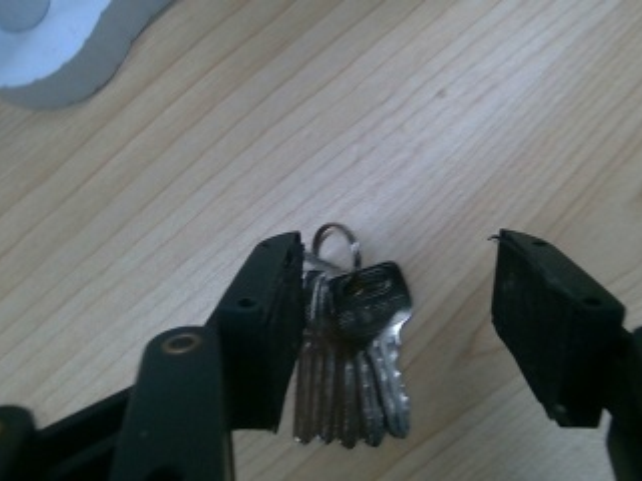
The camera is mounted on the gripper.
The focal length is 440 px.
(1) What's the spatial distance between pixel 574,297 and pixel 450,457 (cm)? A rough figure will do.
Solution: That's roughly 8 centimetres.
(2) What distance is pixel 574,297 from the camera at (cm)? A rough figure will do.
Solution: Depth: 7 centimetres.
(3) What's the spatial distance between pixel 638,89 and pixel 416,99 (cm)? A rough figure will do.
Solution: I get 7 centimetres.
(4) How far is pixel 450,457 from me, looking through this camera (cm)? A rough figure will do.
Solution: Close to 12 centimetres.
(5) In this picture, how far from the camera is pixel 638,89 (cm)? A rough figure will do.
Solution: Depth: 13 centimetres.
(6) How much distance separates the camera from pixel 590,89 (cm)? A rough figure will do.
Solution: I'd say 13 centimetres.
